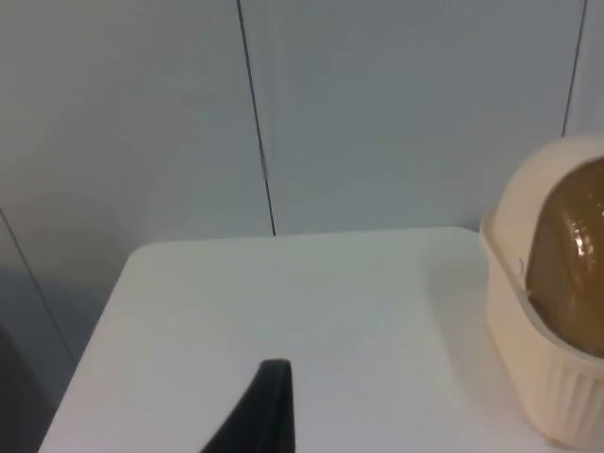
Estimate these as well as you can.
Camera-wise, pixel column 96, row 132 or the amber lid located at column 571, row 254, which is closer?
Answer:
The amber lid located at column 571, row 254
Check whether pixel column 480, row 310 lies at a greater depth than pixel column 371, row 207. (Y/N)
Answer:
N
What's the range from the camera to pixel column 279, row 278 (cm)?
Answer:
About 77.7 cm
